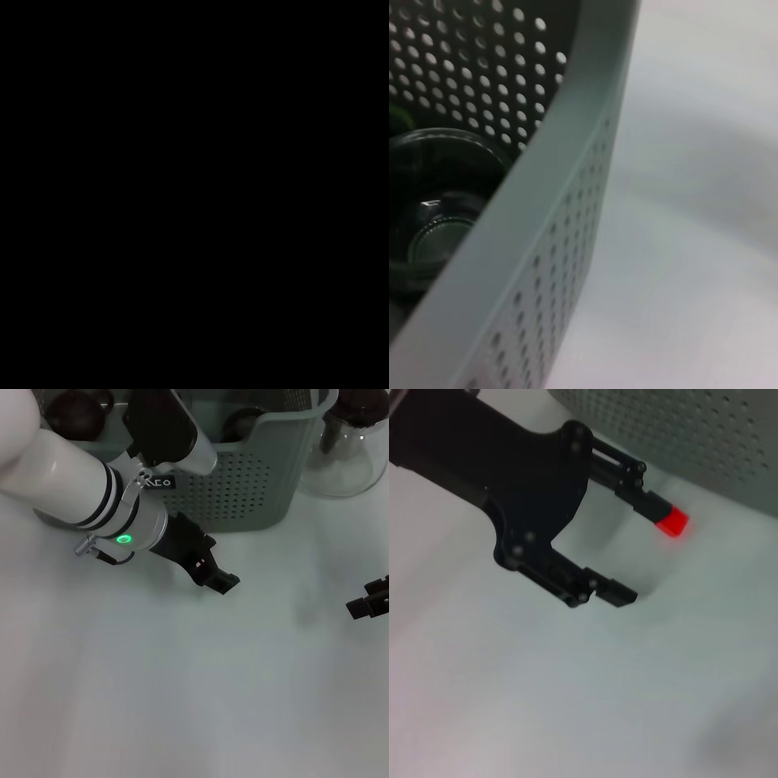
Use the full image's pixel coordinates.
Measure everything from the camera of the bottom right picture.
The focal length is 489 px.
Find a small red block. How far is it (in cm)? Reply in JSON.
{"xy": [673, 523], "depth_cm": 31.4}
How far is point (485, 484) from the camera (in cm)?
20.8
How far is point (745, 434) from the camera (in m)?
0.23
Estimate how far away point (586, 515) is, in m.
0.36
